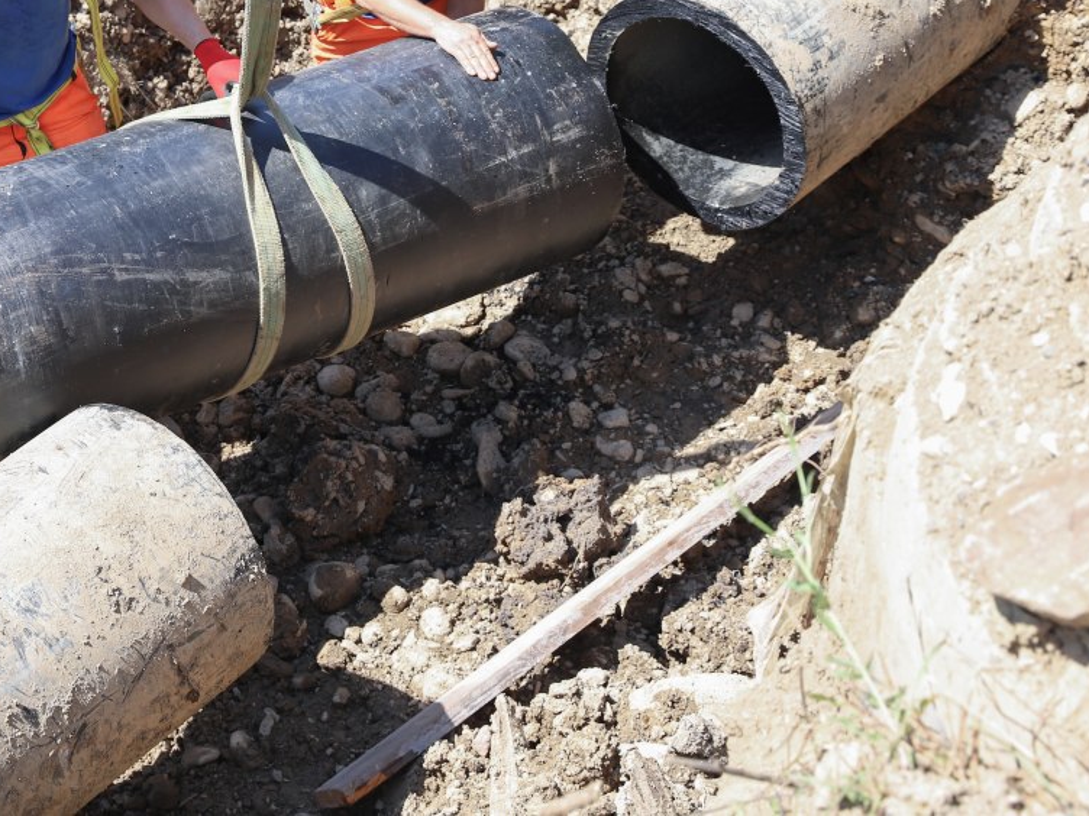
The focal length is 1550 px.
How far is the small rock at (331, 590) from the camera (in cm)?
402.7
